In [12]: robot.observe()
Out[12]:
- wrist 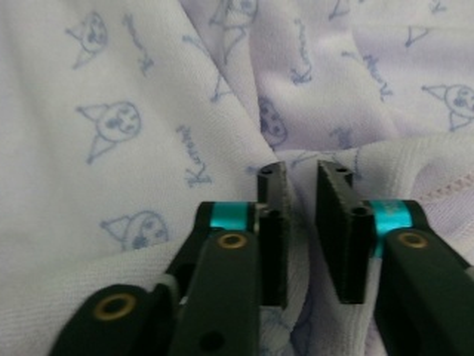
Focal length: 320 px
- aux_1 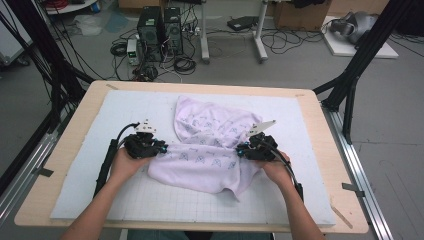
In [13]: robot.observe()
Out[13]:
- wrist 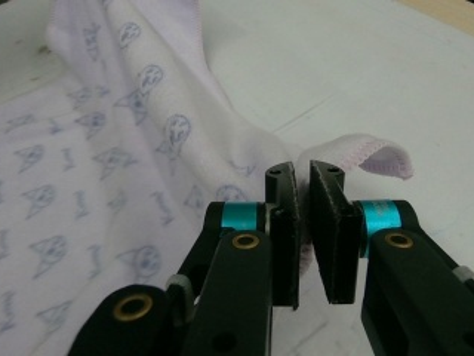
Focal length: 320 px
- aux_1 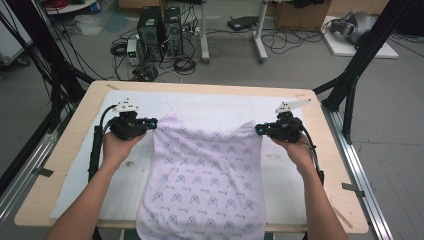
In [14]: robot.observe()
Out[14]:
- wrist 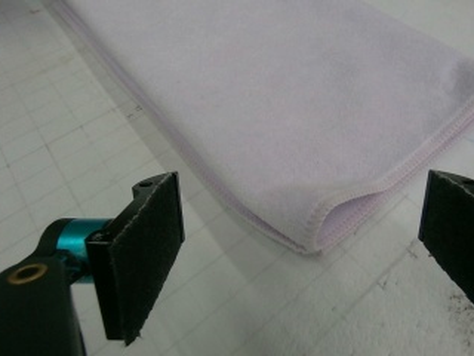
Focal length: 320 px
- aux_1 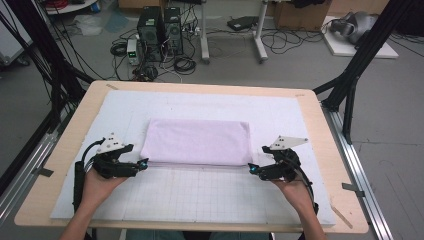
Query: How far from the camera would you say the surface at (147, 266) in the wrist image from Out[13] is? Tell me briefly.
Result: 0.213 m, roughly.
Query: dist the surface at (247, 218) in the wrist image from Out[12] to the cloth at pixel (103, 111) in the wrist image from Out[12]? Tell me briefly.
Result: I'd say 0.097 m.
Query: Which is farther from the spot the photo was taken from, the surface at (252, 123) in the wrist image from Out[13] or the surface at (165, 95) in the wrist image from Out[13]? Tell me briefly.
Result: The surface at (252, 123) in the wrist image from Out[13], by depth.
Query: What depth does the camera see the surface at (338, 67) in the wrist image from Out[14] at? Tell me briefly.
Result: 0.227 m, roughly.
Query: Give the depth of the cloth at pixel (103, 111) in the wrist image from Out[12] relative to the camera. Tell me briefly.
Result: 0.146 m, roughly.
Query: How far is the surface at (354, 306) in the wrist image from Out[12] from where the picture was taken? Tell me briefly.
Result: Roughly 0.083 m from the viewpoint.
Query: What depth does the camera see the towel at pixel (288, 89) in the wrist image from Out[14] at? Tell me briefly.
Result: 0.220 m.
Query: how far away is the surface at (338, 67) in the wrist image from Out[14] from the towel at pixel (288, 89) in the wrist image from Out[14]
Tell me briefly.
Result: Looks like 0.043 m.
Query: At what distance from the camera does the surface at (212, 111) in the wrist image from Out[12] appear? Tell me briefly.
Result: Maybe 0.125 m.
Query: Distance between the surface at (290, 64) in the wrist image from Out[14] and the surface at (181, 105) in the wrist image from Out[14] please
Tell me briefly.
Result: Somewhere around 0.086 m.
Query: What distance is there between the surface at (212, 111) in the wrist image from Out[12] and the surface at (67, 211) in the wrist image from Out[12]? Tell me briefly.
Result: ~0.066 m
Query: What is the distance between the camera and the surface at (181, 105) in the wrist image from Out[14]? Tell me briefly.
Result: 0.223 m, roughly.
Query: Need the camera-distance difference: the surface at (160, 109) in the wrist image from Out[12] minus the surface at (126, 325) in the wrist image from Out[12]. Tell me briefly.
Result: by 0.086 m
